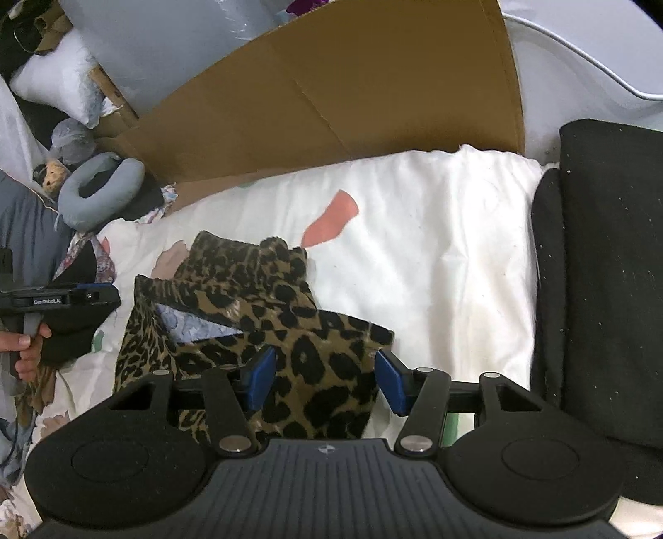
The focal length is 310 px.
- Say the depth of the white bedsheet near [435, 257]. I need it in m. Tell me briefly.
- Depth: 0.215 m.
- Compute the norm of the vector from the grey neck pillow near [100, 187] to the white bedsheet near [435, 257]. I need it in m. Tell me briefly.
- Best guess: 0.768 m.
- How much farther away does the grey neck pillow near [100, 187] sit than the spot at pixel [354, 268]? I need it in m. Tell me briefly.
- Close to 0.316 m.
- Estimate how far from the lens the spot at pixel [214, 397] is. I need it in m. Answer in a sentence.
- It's roughly 0.075 m from the lens.
